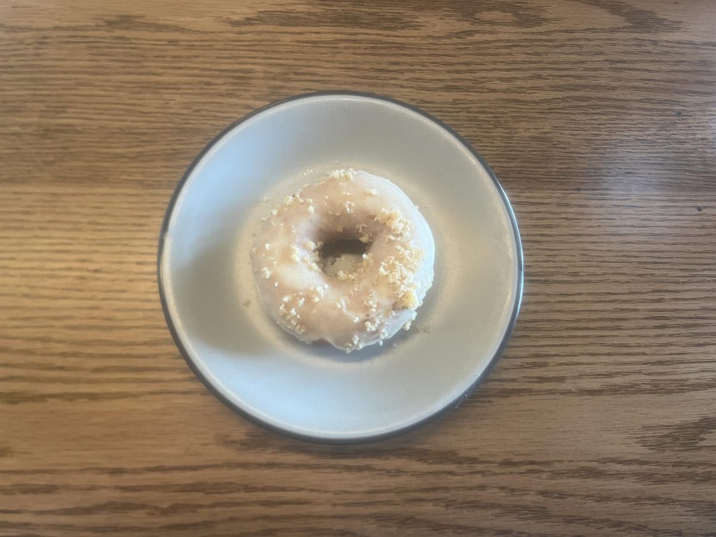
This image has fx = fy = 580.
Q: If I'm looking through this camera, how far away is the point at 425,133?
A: 11.4 inches.
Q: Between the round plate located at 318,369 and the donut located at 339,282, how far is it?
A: 1.7 inches.
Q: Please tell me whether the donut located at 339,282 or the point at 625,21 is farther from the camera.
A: The point at 625,21.
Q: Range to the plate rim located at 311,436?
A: 9.9 inches.
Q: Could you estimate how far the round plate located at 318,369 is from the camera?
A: 11.1 inches.
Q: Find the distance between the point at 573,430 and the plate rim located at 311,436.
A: 5.1 inches.
